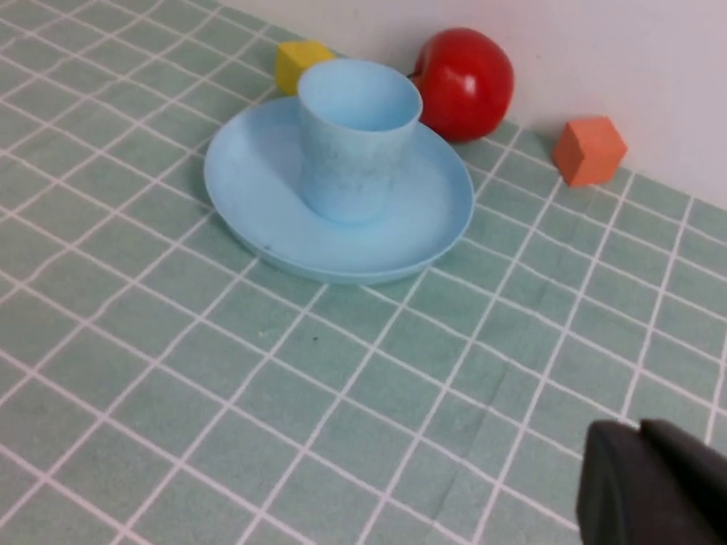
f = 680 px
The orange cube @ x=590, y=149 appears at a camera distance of 51.6 cm.
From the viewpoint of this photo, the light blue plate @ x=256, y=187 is 48.3 cm away.
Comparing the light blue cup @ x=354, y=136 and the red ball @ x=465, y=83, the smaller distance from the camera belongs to the light blue cup.
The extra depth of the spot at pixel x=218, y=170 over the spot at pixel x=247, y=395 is 10.5 cm.
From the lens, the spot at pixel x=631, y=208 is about 52.6 cm away.
